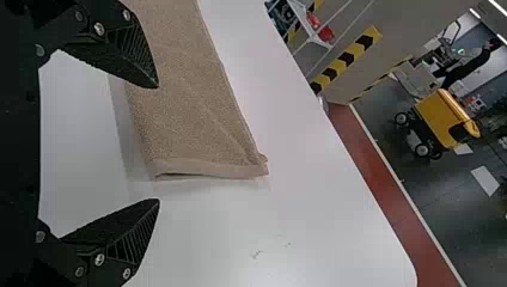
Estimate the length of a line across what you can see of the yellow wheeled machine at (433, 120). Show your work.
True size ≈ 74.8 cm
Edge pixels: (422, 100), (451, 149)
Size in the image = √((451 − 422)² + (149 − 100)²) = 57 px
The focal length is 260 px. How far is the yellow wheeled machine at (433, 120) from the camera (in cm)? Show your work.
Distance from the camera = focal length × true size / size in the image = 260 × 74.8 / 57 = 341.2 cm
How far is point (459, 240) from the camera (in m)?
2.89
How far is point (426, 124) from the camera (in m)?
3.66
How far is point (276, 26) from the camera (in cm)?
283.7
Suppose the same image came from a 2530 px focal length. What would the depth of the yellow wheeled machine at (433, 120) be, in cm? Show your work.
Distance from the camera = focal length × true size / size in the image = 2530 × 74.8 / 57 = 3320.1 cm
